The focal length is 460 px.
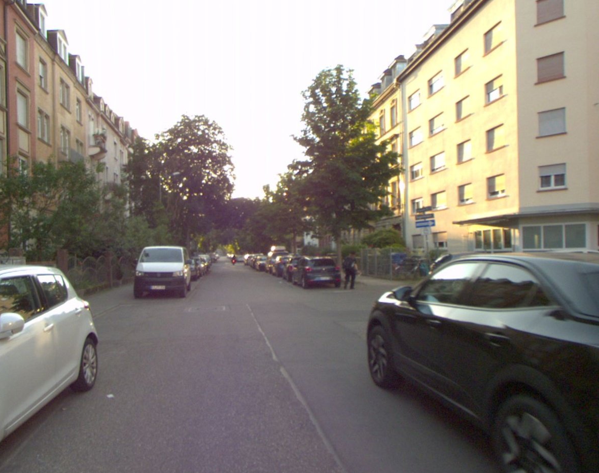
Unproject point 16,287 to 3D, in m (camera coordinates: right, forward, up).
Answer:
(-2.63, 3.89, -0.47)

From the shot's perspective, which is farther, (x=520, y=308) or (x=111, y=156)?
(x=111, y=156)

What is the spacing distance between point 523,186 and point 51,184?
23.1 m

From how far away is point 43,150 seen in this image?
27.3 meters

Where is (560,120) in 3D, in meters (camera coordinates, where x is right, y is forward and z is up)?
(12.65, 25.82, 5.69)

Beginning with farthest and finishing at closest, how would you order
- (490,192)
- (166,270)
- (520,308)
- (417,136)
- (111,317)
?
1. (417,136)
2. (490,192)
3. (166,270)
4. (111,317)
5. (520,308)

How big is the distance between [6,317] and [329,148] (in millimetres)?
19230

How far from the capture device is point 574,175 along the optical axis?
998 inches

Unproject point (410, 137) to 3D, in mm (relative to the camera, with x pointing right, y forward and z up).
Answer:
(8643, 40655, 8138)

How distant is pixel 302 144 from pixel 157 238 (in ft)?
54.6

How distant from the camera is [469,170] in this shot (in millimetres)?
31575

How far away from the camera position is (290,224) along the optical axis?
117 feet

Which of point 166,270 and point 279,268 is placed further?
point 279,268

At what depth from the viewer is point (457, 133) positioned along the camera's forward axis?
109 feet

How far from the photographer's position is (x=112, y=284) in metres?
20.4

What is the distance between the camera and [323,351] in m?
7.60

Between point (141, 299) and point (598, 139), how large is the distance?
2307 cm

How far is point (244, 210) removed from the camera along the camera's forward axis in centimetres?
4074

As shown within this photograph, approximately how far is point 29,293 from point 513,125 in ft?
90.9

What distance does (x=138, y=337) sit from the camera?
893 cm

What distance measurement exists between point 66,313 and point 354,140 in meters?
19.6

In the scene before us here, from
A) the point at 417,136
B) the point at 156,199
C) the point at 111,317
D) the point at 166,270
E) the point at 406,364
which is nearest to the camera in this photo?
the point at 406,364

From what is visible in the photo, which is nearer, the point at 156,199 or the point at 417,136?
the point at 417,136
